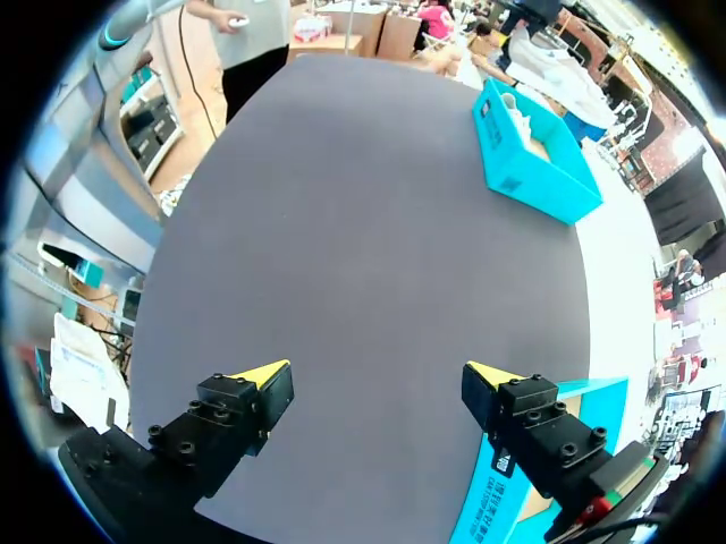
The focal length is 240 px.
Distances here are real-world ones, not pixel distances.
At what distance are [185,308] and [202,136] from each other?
6.302 feet

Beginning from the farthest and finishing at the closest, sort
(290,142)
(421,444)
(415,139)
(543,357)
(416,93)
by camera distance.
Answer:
1. (416,93)
2. (415,139)
3. (290,142)
4. (543,357)
5. (421,444)

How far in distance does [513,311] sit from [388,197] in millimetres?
307

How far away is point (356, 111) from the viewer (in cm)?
47.9

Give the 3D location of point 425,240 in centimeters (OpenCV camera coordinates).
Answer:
(8.0, -6.4, 39.5)

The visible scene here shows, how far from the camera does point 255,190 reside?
1.223 feet

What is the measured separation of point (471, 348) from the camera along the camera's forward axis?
0.352 meters

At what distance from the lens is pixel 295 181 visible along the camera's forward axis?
0.391m

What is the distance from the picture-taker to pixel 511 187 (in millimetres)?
439

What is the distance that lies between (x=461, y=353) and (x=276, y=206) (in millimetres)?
389

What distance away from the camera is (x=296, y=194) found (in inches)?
15.07

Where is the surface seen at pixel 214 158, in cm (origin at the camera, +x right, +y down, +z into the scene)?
(-35.8, -26.4, 38.2)

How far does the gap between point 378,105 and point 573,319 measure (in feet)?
2.318

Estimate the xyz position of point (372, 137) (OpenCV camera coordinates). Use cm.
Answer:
(-1.4, -30.6, 45.4)

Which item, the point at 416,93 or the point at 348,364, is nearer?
the point at 348,364

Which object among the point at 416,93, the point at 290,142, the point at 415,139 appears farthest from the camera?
the point at 416,93

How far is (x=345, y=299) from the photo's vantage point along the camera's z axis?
34.4 centimetres

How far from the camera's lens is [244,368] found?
28.8cm

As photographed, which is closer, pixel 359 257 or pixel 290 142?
pixel 359 257

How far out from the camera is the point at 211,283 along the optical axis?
313 mm

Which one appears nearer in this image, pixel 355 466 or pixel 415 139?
pixel 355 466

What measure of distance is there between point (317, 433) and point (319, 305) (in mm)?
190

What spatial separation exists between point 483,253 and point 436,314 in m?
0.155
